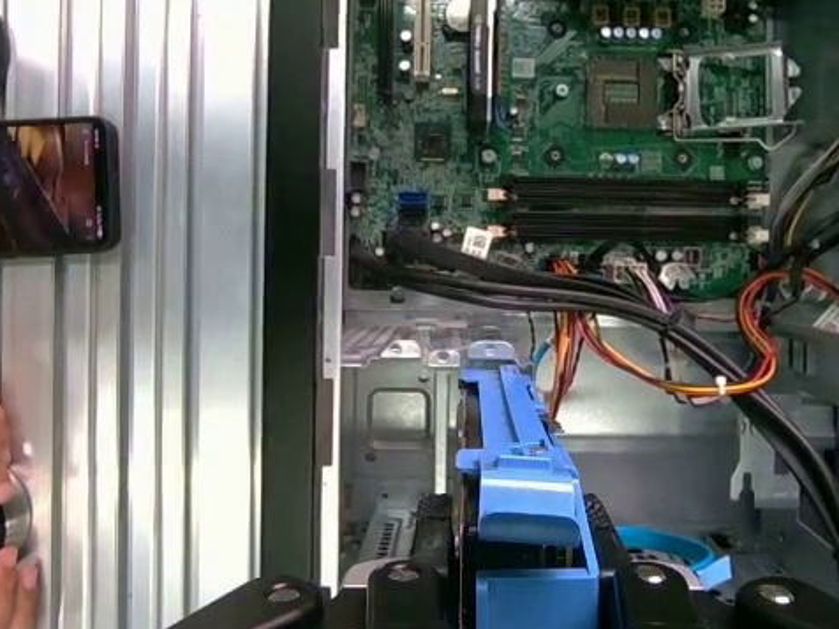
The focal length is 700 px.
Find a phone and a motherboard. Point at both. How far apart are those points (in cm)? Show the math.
Phone: at (16, 187), depth ≈ 40.3 cm
Motherboard: at (526, 23), depth ≈ 40.6 cm
Offset across the image ≈ 31.3 cm
Depth offset = 40.6 - 40.3 = 0.3 cm
Distance = √(offset across the image² + depth offset²) = √(31.3² + 0.3²) = 31.3 cm
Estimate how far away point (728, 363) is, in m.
0.33
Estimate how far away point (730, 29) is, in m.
0.41
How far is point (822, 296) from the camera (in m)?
0.37
